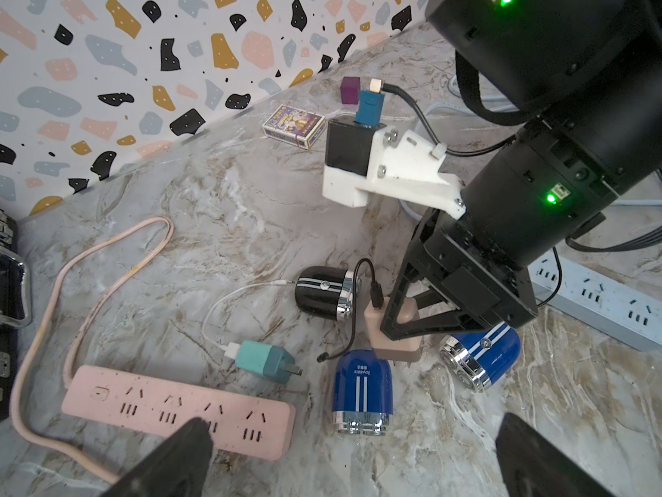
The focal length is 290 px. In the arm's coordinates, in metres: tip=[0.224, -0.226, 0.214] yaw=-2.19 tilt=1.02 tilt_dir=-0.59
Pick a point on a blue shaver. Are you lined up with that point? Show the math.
Blue shaver: pixel (362, 390)
Spot straight below the gripper: (362, 446)
Error right in the image ≈ 0.001 m
Error up in the image ≈ 0.040 m
Image right, in the arm's axes = (cos(yaw), sin(yaw)) = (cos(-2.19), sin(-2.19)) = (-0.580, -0.814)
Image up, in the arm's axes = (-sin(yaw), cos(yaw)) = (0.814, -0.580)
Move = error right × image right + error up × image up = 0.001 × (-0.580, -0.814) + 0.040 × (0.814, -0.580) = (0.032, -0.024) m
Target = tip + move = (0.224, -0.226) + (0.032, -0.024) = (0.256, -0.250) m
Distance to move = √(0.032² + (-0.024)²) = 0.040 m
Lined up (within 0.02 m)? 0.040 ≥ 0.02, so no
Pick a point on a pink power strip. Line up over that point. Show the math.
Pink power strip: pixel (177, 411)
Spot straight below the gripper: (362, 446)
Error right in the image ≈ -0.170 m
Error up in the image ≈ 0.026 m
Image right, in the arm's axes = (cos(yaw), sin(yaw)) = (cos(-2.19), sin(-2.19)) = (-0.580, -0.814)
Image up, in the arm's axes = (-sin(yaw), cos(yaw)) = (0.814, -0.580)
Move = error right × image right + error up × image up = -0.170 × (-0.580, -0.814) + 0.026 × (0.814, -0.580) = (0.120, 0.123) m
Target = tip + move = (0.224, -0.226) + (0.120, 0.123) = (0.344, -0.103) m
Distance to move = √(0.120² + 0.123²) = 0.172 m
Lined up already (within 0.02 m)? 0.172 ≥ 0.02, so no
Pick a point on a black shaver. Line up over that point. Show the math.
Black shaver: pixel (324, 292)
Spot straight below the gripper: (362, 446)
Error right in the image ≈ -0.037 m
Error up in the image ≈ 0.133 m
Image right, in the arm's axes = (cos(yaw), sin(yaw)) = (cos(-2.19), sin(-2.19)) = (-0.580, -0.814)
Image up, in the arm's axes = (-sin(yaw), cos(yaw)) = (0.814, -0.580)
Move = error right × image right + error up × image up = -0.037 × (-0.580, -0.814) + 0.133 × (0.814, -0.580) = (0.130, -0.047) m
Target = tip + move = (0.224, -0.226) + (0.130, -0.047) = (0.354, -0.273) m
Distance to move = √(0.130² + (-0.047)²) = 0.138 m
Lined up already (within 0.02 m)? 0.138 ≥ 0.02, so no
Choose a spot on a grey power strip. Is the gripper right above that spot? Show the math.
Grey power strip: pixel (606, 305)
Spot straight below the gripper: (362, 446)
Error right in the image ≈ 0.246 m
Error up in the image ≈ 0.111 m
Image right, in the arm's axes = (cos(yaw), sin(yaw)) = (cos(-2.19), sin(-2.19)) = (-0.580, -0.814)
Image up, in the arm's axes = (-sin(yaw), cos(yaw)) = (0.814, -0.580)
Move = error right × image right + error up × image up = 0.246 × (-0.580, -0.814) + 0.111 × (0.814, -0.580) = (-0.052, -0.265) m
Target = tip + move = (0.224, -0.226) + (-0.052, -0.265) = (0.172, -0.491) m
Distance to move = √((-0.052)² + (-0.265)²) = 0.270 m
Lined up (within 0.02 m)? 0.270 ≥ 0.02, so no
